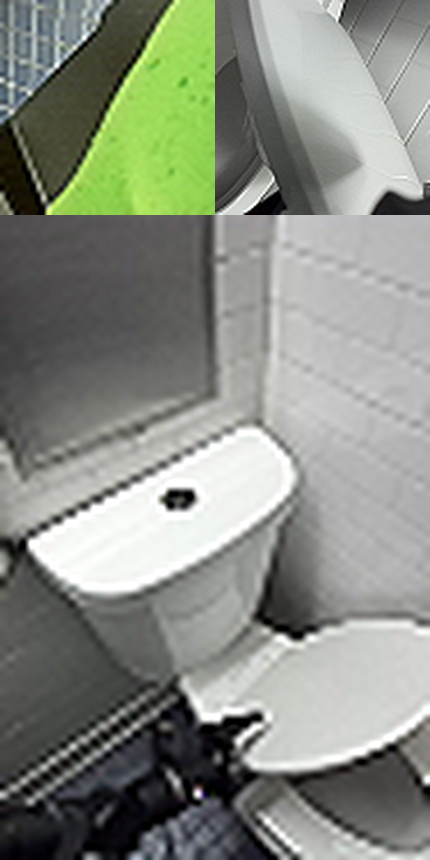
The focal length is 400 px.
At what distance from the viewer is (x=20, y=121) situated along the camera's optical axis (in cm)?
45.1

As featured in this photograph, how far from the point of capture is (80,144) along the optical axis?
15.42 inches

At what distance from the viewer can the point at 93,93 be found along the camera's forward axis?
1.227ft

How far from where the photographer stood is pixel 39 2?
0.69 m

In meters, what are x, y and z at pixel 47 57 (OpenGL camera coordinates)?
(-0.100, 0.086, -0.704)

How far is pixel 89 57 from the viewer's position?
1.233 feet

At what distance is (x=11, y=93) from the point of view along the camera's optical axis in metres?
0.78

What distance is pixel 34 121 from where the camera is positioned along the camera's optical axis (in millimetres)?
435

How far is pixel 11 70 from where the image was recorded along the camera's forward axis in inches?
30.02

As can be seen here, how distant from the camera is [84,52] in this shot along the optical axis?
38.0 cm
